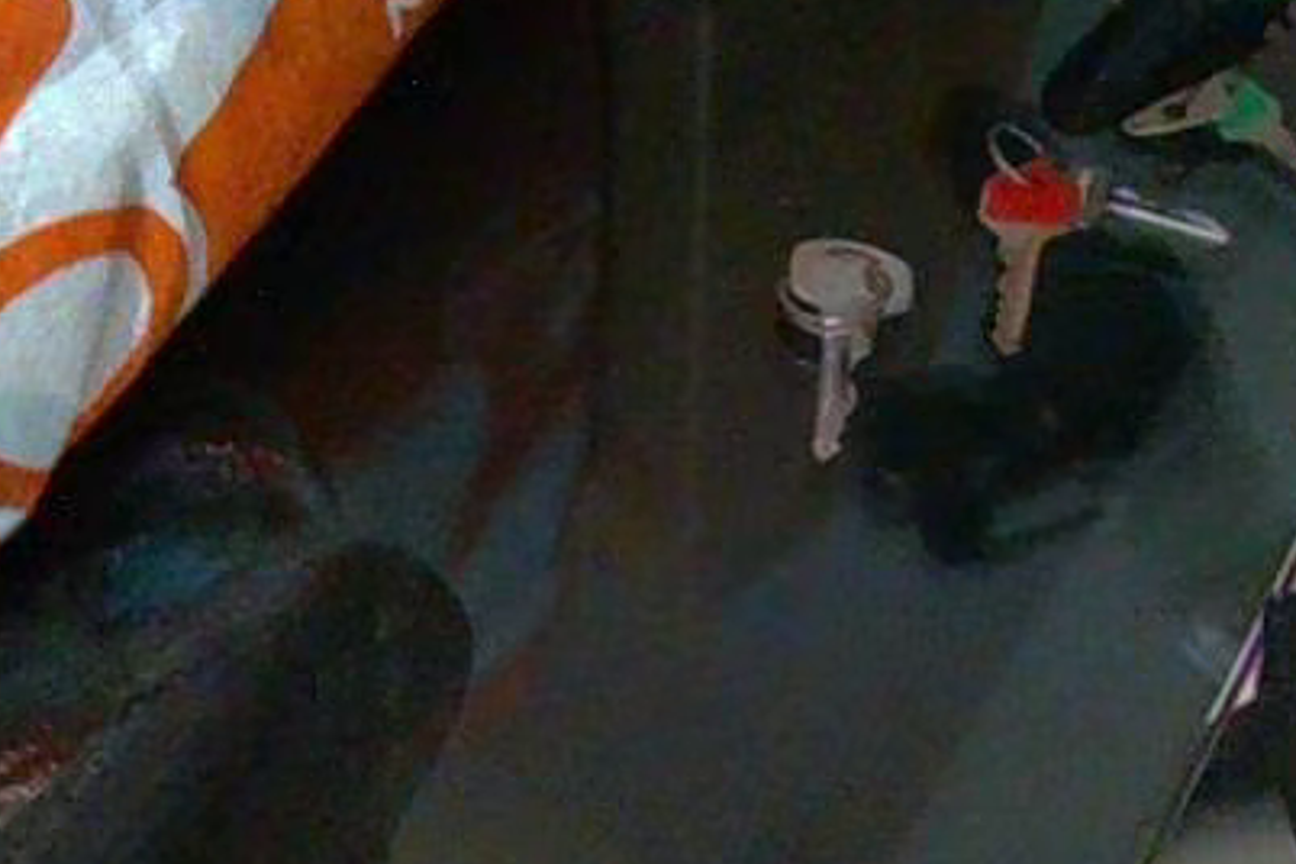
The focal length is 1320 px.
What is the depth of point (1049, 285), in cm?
30.2
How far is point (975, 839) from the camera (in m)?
0.240
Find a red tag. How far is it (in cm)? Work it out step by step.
Pixel: (1033, 198)
Edges: (985, 191), (1081, 196)
Size in the image = √((1081 - 985)² + (196 - 191)²) = 96 px
Actual size ≈ 2.2 cm
Depth = focal length · actual size / size in the image = 1320 · 2.2 / 96 = 30.3 cm
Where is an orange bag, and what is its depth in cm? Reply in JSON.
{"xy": [37, 11], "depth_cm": 19.1}
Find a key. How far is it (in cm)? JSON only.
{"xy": [846, 285], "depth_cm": 27.7}
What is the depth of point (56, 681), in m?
0.240
